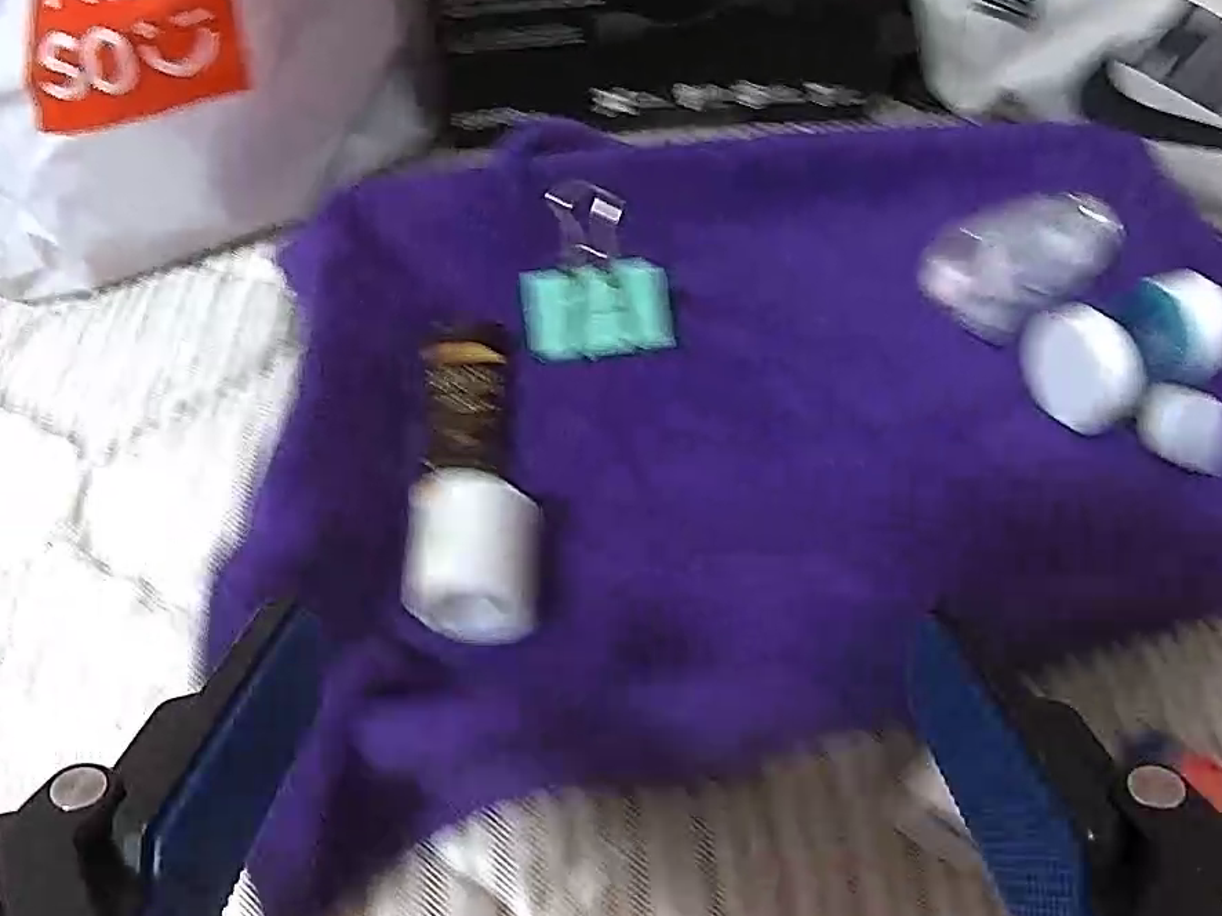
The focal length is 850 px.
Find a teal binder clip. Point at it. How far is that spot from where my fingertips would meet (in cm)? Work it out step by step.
Where the fingertips would meet: pixel (615, 606), depth ≈ 13.1 cm
Teal binder clip: pixel (595, 308), depth ≈ 26.8 cm
Forward = object depth - fingertip depth = 26.8 - 13.1 = 13.7 cm
Right of the fingertips ≈ -0.7 cm
Down from the fingertips ≈ -5.9 cm
Total distance = √(forward² + right² + down²) = √(13.7² + (-0.7)² + (-5.9)²) = 14.9 cm
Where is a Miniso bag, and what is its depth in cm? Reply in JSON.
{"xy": [149, 28], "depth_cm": 22.9}
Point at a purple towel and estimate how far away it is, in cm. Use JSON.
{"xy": [763, 495], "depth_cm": 23.2}
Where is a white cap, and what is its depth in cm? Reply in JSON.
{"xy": [1184, 426], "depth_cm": 21.7}
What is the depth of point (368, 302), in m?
0.265
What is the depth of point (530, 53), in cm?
34.3
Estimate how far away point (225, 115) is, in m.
0.269
